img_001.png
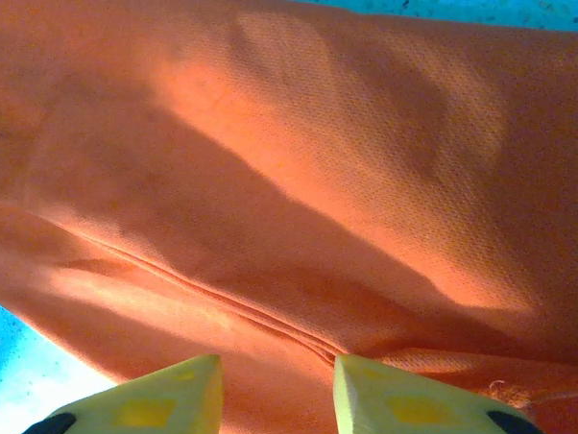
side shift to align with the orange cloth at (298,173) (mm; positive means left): -9
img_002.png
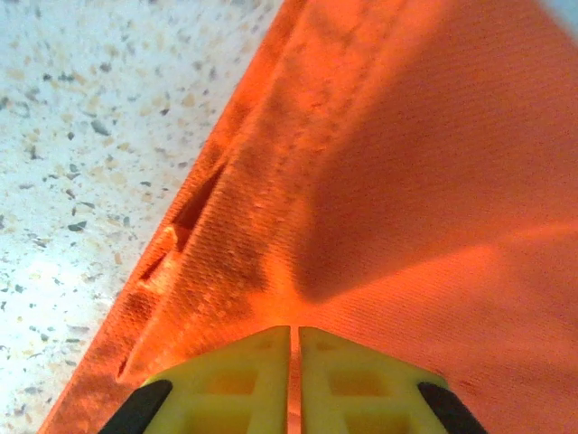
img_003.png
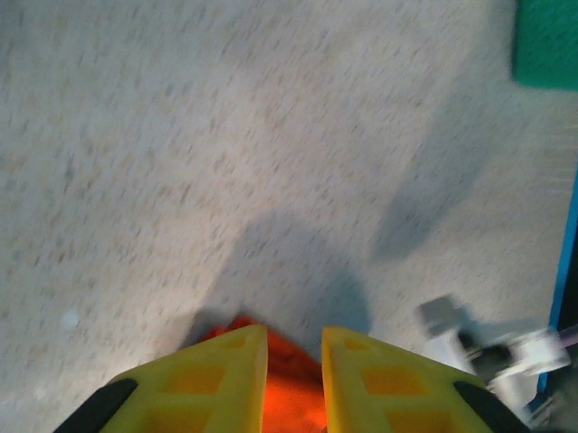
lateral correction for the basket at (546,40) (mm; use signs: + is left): -241
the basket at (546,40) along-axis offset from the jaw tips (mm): 312
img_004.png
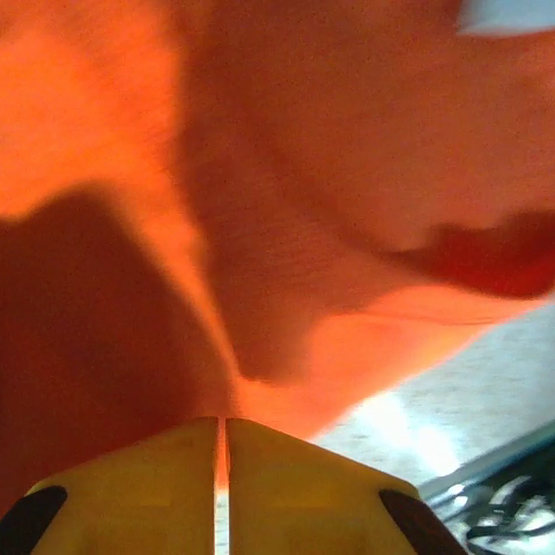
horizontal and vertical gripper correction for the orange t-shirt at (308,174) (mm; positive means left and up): -21, 44
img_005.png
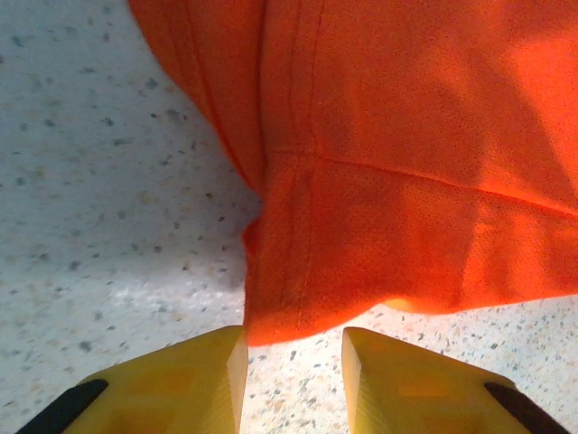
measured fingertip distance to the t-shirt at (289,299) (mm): 23
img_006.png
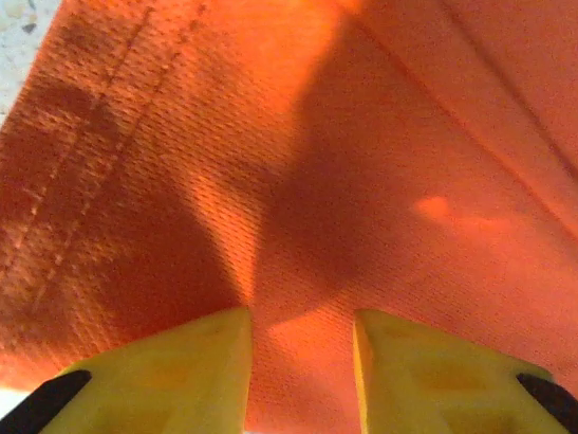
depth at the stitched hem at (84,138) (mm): 76
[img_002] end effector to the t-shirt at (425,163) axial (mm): 25
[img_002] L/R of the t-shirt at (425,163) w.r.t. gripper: right
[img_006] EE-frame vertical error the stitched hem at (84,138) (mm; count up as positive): 45
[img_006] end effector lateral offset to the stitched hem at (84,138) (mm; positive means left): 41
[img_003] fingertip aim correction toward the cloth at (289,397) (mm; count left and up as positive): 2, -134
